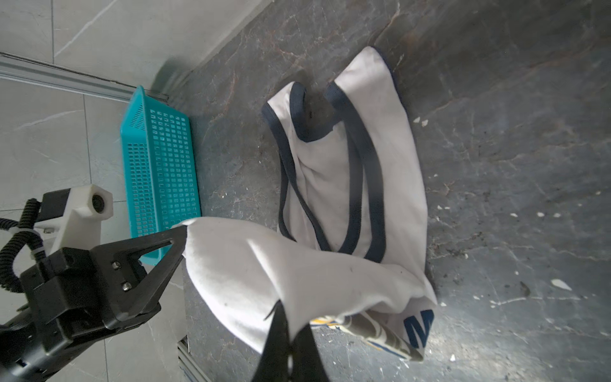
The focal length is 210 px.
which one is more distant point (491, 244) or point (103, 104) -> point (103, 104)
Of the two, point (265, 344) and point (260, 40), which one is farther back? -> point (260, 40)
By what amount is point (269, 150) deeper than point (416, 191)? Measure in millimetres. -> 136mm
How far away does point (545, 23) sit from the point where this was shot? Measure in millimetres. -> 149mm
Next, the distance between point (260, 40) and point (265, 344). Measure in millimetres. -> 387mm
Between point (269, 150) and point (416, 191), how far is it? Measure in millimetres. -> 218mm
